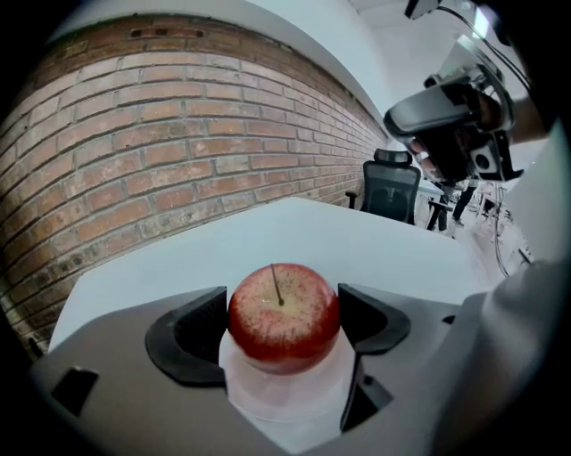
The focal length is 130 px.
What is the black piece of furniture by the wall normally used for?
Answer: It is a chair, normally used for sitting on.
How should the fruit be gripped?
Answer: Gently, around its sides, to avoid bruising.
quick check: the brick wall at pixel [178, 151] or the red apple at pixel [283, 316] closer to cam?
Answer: red apple
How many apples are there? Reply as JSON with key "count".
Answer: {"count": 1}
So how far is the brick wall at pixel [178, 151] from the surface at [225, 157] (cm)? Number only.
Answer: 12.9
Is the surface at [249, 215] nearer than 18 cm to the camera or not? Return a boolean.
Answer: false
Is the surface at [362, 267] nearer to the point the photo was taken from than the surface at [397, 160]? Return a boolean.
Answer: true
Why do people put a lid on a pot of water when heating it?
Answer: A lid keeps the heat in, so the water boils faster.
